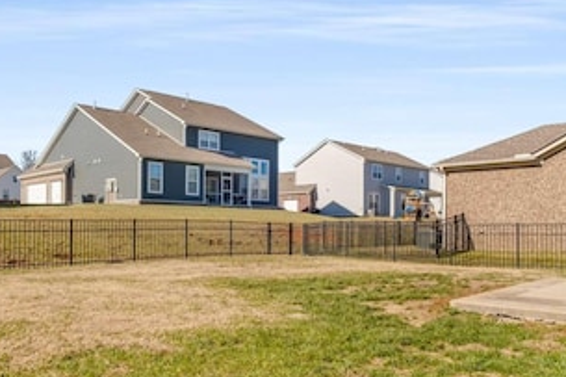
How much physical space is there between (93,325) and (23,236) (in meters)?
12.8

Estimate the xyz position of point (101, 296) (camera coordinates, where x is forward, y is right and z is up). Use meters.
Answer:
(9.94, -3.21, -1.91)

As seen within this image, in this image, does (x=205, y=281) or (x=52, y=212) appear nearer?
(x=205, y=281)

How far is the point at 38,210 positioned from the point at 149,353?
869 inches

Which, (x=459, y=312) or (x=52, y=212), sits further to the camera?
(x=52, y=212)

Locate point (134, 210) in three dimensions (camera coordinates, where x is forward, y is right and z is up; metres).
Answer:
(27.87, -7.29, -1.13)

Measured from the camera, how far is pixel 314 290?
35.5ft

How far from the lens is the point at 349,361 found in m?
5.74

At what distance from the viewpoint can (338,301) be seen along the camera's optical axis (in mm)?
9450

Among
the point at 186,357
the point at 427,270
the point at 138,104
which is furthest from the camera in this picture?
the point at 138,104

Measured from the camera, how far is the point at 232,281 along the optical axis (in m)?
12.3

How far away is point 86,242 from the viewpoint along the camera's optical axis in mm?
19474

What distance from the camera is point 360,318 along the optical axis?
7923mm

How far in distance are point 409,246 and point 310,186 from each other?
98.4ft

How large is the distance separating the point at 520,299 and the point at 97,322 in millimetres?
6088

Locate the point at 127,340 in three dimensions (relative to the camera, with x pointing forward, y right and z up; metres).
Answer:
(6.63, -1.84, -1.80)

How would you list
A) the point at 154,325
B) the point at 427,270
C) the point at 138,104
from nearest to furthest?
the point at 154,325 < the point at 427,270 < the point at 138,104

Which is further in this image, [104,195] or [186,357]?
[104,195]

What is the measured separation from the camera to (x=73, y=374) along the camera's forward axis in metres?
5.34

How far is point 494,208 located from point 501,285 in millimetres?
10288

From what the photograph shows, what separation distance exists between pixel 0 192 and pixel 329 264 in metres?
56.1

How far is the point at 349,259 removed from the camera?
1916 centimetres

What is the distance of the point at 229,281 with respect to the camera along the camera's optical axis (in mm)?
12314
